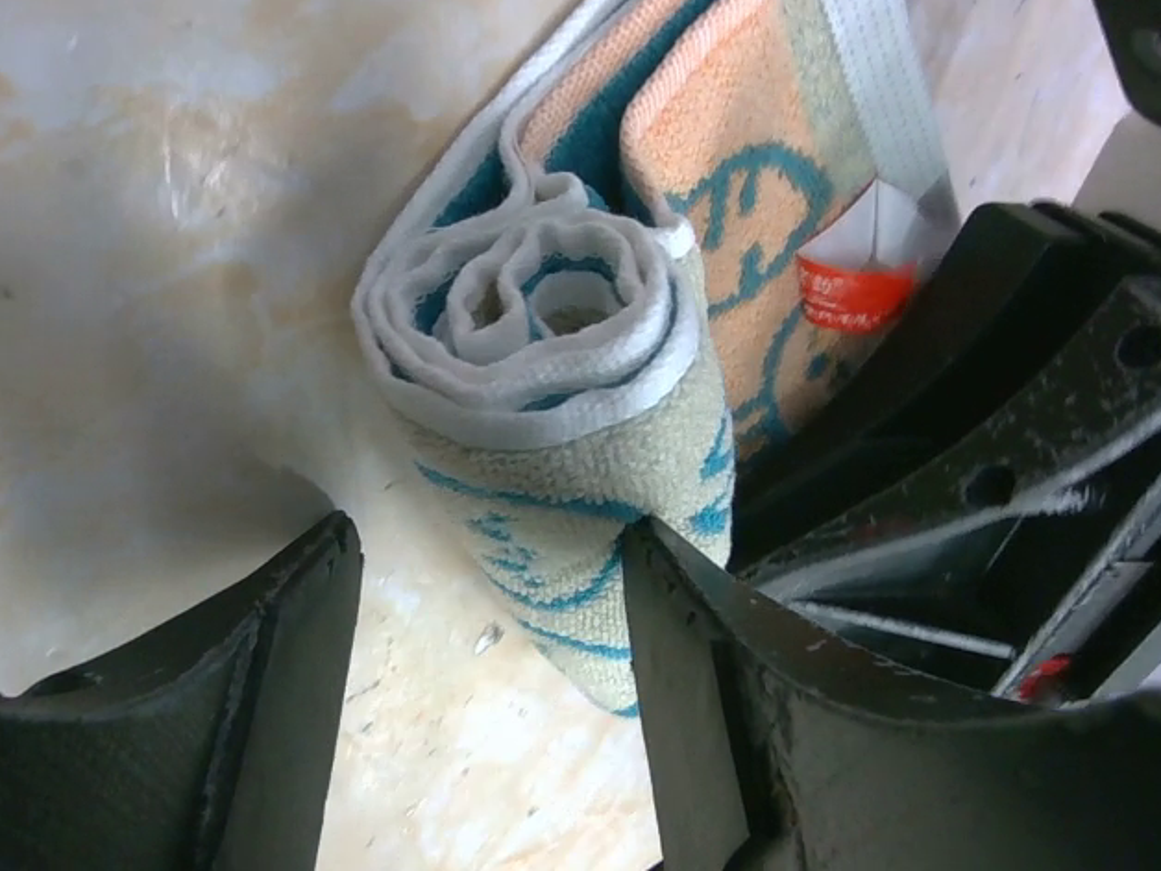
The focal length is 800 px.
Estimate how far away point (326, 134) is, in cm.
11.9
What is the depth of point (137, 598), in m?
0.130
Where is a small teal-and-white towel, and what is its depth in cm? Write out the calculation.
Pixel: (529, 307)
Opposite edges: (390, 406), (706, 327)
Size in the image = √((706 − 390)² + (406 − 327)²) = 326 px
True size ≈ 4.9 cm
Depth = focal length × true size / size in the image = 800 × 4.9 / 326 = 12.0 cm
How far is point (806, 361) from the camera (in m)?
0.197
